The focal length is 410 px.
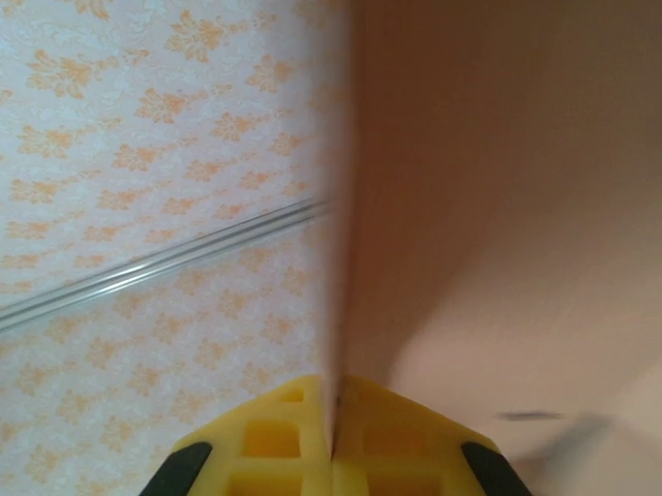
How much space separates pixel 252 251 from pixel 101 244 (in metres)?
0.25

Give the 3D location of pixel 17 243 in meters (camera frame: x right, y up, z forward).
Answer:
(-0.440, 0.002, 0.554)

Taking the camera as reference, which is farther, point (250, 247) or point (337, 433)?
point (250, 247)

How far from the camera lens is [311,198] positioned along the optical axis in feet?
2.55

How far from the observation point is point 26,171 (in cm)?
44.4

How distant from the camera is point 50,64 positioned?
34.5 cm

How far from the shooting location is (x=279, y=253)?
77.0 cm

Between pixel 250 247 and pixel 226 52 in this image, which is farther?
pixel 250 247

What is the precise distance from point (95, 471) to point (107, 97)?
1.948 feet

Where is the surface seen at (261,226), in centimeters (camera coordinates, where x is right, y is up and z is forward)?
(-14.0, 3.4, 76.5)

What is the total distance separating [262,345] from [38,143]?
44.9cm

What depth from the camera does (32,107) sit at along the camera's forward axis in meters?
0.38

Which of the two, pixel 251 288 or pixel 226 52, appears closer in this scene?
pixel 226 52

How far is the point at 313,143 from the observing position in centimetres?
60.2

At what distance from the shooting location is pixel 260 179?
642mm

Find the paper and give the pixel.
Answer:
(497,208)

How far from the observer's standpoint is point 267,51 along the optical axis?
417 mm

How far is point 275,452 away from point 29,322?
33.64 inches
